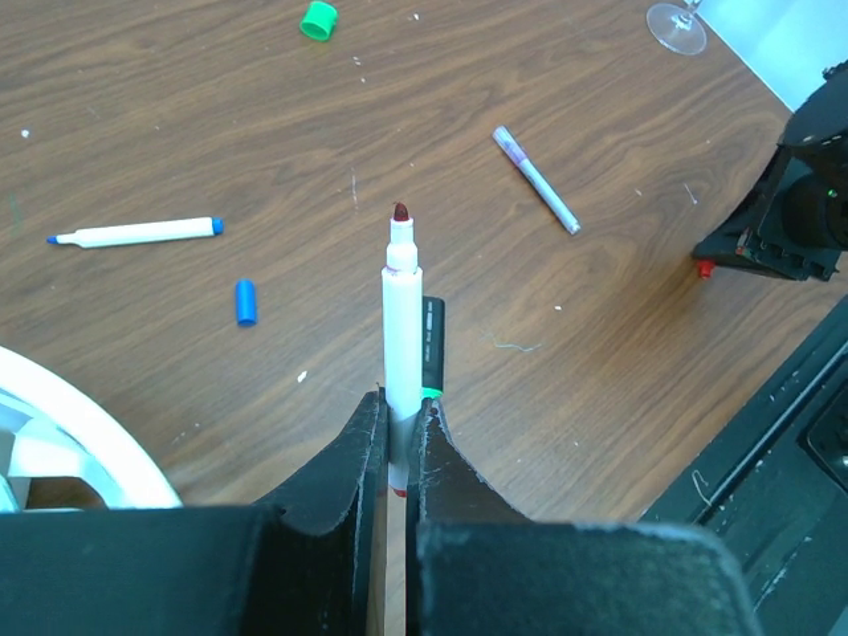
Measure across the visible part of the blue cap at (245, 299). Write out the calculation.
True size ≈ 3.3 cm
Endpoints: (244, 280), (248, 326)
Size in pixels = √((248 − 244)² + (326 − 280)²) = 46 px
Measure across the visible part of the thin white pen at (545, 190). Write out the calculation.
True size ≈ 12.1 cm
Endpoints: (496, 129), (578, 231)
Size in pixels = √((578 − 496)² + (231 − 129)²) = 131 px
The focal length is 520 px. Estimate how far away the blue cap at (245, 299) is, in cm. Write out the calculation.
Depth = focal length × true size ÷ size in pixels = 520 × 3.3 ÷ 46 = 37.3 cm
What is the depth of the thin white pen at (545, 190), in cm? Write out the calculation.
Depth = focal length × true size ÷ size in pixels = 520 × 12.1 ÷ 131 = 48.0 cm
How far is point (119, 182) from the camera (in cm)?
37.9
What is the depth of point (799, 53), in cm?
62.7
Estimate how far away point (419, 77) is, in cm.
48.5
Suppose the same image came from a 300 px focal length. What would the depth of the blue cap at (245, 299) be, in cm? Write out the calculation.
Depth = focal length × true size ÷ size in pixels = 300 × 3.3 ÷ 46 = 21.5 cm
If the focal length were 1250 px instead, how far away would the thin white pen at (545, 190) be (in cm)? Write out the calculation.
Depth = focal length × true size ÷ size in pixels = 1250 × 12.1 ÷ 131 = 115.5 cm
